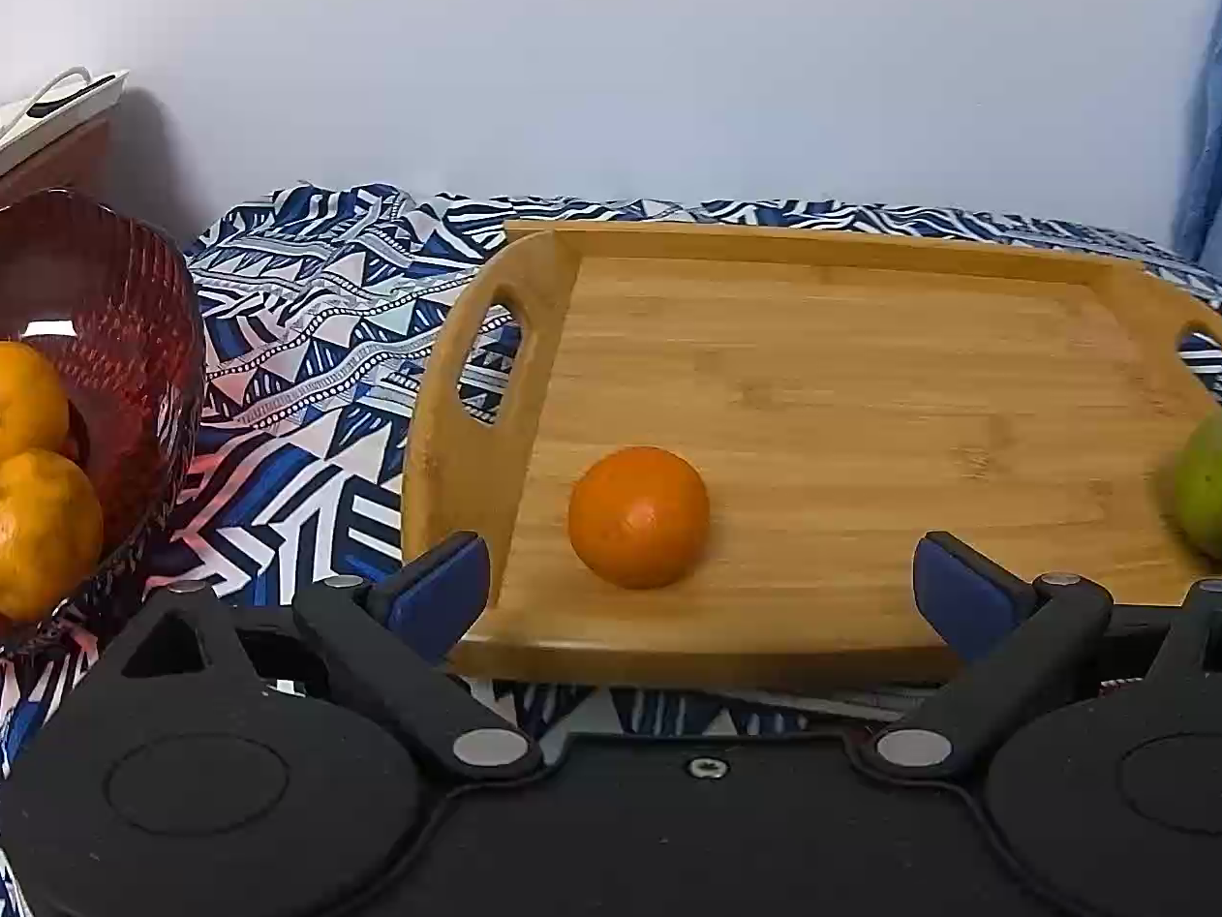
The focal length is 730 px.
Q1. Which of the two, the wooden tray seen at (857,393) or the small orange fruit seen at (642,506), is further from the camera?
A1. the wooden tray

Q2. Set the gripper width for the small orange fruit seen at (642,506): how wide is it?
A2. 3.8 cm

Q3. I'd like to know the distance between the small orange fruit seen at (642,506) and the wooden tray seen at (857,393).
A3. 12.9 cm

